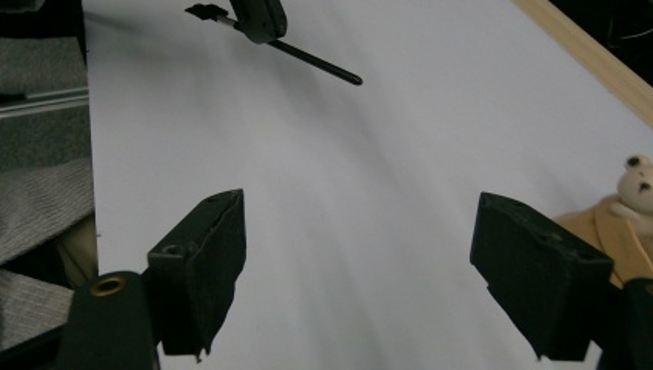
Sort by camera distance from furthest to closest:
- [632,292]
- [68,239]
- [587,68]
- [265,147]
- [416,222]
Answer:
[587,68] → [68,239] → [265,147] → [416,222] → [632,292]

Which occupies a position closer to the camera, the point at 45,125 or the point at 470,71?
the point at 470,71

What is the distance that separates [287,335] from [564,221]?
19.5 centimetres

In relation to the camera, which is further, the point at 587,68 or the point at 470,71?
the point at 587,68

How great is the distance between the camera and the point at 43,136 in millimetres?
962

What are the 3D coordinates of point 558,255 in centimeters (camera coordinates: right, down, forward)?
(4.8, 1.4, 6.8)

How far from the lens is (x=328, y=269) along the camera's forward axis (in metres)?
0.229

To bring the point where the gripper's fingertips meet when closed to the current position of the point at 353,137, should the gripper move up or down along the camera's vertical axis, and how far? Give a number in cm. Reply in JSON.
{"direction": "up", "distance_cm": 4.7}

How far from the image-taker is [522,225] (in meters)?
0.079

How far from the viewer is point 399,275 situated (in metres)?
0.231

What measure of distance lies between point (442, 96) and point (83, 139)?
1.036m

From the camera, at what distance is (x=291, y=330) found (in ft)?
0.678

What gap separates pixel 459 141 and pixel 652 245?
14.9 centimetres

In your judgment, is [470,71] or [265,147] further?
[470,71]

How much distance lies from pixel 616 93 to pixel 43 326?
62.7cm

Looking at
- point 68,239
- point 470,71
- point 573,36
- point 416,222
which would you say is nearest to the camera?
point 416,222

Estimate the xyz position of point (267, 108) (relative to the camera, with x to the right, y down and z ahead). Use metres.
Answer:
(-0.053, -0.068, 0.301)

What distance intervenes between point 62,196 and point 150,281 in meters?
0.347

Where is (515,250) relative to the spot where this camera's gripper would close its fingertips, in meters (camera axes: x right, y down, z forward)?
(0.037, 0.010, -0.031)

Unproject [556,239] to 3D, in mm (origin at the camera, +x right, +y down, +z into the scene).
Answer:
(50, 12, 72)

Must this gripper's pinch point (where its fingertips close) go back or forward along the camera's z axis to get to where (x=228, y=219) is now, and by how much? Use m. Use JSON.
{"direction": "back", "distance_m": 0.028}

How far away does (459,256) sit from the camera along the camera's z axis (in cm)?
24.2

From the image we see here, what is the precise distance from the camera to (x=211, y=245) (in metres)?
0.074

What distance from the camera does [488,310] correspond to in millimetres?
224

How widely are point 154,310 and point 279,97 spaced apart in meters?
0.265

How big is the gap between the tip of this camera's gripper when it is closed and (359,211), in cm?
14.3

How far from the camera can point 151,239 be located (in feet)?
0.754
